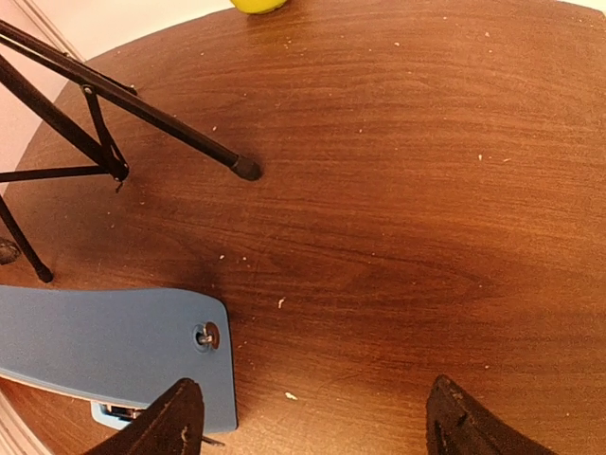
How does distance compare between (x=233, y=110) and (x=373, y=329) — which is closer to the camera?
(x=373, y=329)

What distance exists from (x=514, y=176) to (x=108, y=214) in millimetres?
415

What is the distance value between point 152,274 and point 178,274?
3.2 cm

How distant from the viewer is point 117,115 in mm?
417

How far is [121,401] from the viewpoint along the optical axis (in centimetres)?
12.7

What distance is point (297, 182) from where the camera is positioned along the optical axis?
10.66 inches

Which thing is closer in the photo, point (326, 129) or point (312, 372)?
point (312, 372)

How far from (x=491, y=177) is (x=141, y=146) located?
0.385 metres

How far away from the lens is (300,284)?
0.233 metres

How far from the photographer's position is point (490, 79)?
0.863ft

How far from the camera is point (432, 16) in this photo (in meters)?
0.324

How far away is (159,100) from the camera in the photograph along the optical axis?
1.288ft

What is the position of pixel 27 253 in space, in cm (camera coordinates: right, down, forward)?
(-33.0, 3.3, 27.7)

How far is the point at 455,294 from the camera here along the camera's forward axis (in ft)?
0.655

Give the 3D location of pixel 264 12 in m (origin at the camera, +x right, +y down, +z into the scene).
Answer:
(-0.066, -0.324, 0.414)

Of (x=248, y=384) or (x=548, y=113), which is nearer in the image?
(x=248, y=384)

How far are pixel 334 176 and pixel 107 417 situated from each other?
0.829 ft

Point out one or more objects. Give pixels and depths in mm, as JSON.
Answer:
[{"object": "metronome", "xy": [104, 346], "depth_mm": 129}]
